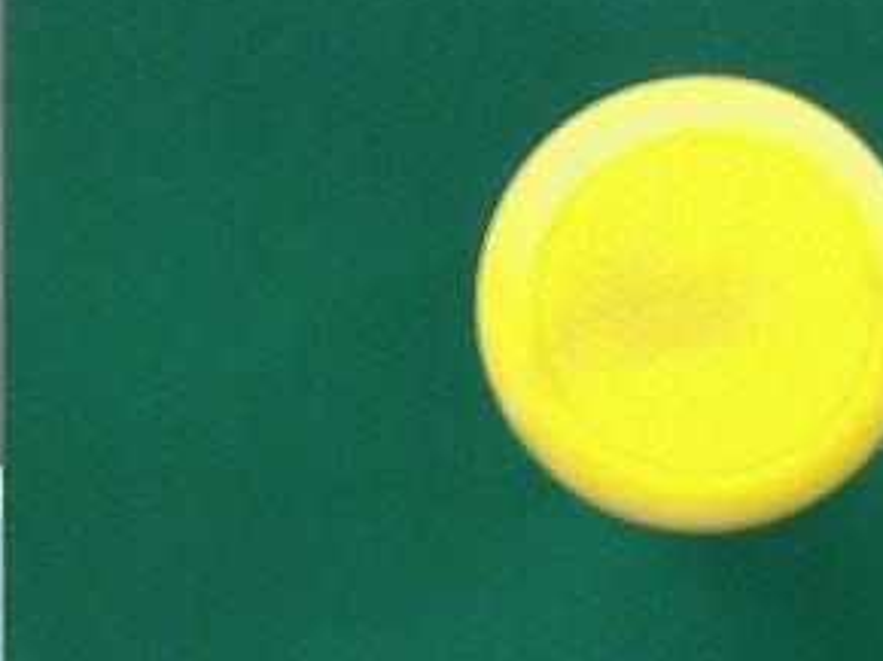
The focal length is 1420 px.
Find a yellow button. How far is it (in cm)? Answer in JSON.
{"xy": [704, 303], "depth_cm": 14.9}
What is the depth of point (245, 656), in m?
0.19
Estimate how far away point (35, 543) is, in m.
0.19
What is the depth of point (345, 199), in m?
0.18
